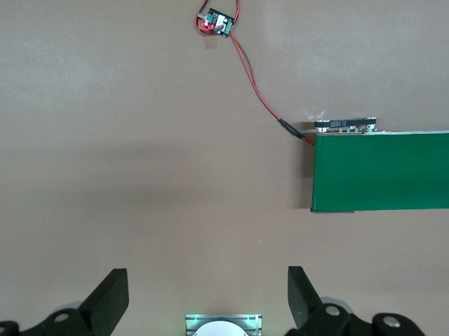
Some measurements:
distance camera to the small circuit board - 493 mm.
width across the small circuit board - 48 mm.
